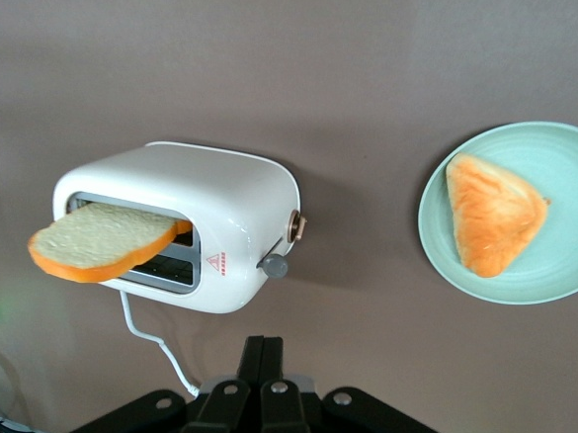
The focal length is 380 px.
The distance between the lens and point (277, 360) is 129mm.
Point (434, 150) is at a depth of 412mm.
Point (337, 224) is at a depth of 473mm.
Seen from the camera, point (527, 145) lies at a depth of 377mm.
The distance between the lens and point (337, 115) is 429mm.
Point (327, 225) lies at roughly 478mm from the camera.
Point (30, 197) is at a depth of 611mm.
